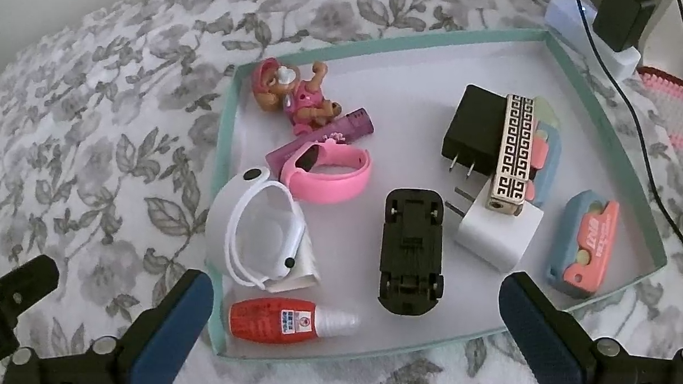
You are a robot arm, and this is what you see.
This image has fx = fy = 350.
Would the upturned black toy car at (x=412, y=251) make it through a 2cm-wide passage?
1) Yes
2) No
2
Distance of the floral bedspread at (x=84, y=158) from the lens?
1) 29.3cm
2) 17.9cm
1
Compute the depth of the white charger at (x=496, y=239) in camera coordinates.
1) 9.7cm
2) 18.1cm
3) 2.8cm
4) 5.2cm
2
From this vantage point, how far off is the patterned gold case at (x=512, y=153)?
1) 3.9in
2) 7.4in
2
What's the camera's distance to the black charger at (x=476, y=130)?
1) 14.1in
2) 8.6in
2
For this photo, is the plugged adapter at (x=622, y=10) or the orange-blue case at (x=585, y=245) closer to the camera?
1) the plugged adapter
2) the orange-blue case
2
